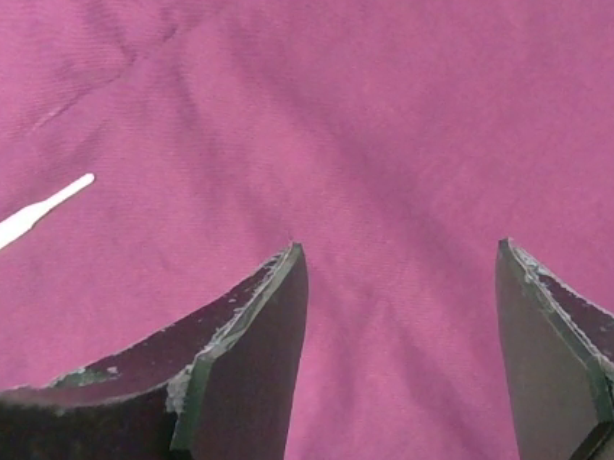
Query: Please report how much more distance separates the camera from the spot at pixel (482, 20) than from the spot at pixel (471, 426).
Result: approx. 0.043 m
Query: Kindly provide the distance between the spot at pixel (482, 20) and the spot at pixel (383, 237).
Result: approx. 0.134 m
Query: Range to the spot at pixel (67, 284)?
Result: approx. 0.301 m
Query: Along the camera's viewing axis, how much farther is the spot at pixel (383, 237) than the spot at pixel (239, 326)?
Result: approx. 0.204 m
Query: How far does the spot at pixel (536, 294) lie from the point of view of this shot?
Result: approx. 0.105 m
